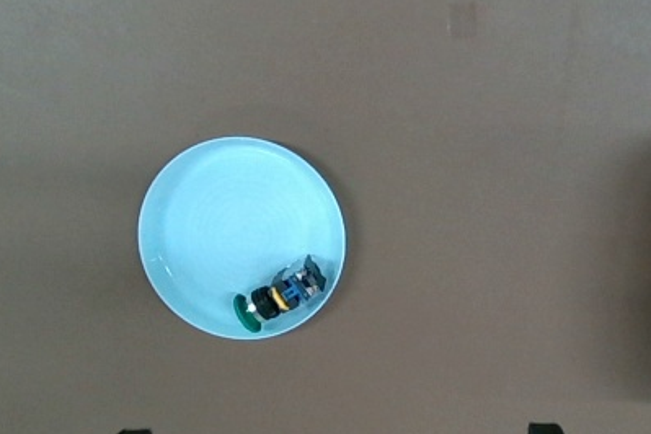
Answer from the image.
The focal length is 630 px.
Prompt: need width of the light blue plate at x=237, y=208
Response: About 18.3 centimetres, judging by the image.

Prompt: How far is the light blue plate at x=237, y=208 from where the picture was taken?
Response: It's 57.1 centimetres away.

